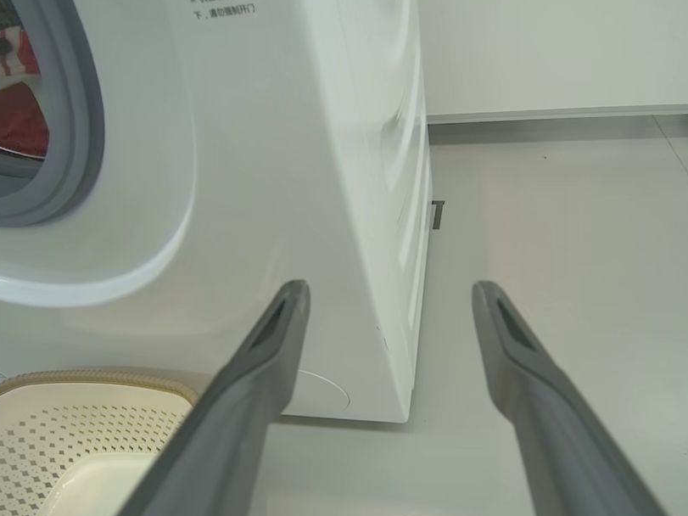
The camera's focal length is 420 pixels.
**Compared with pixel (590,307), is the washing machine located at (255,120) closer to the camera? Answer yes or no.**
Yes

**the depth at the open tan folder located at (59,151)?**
Not found

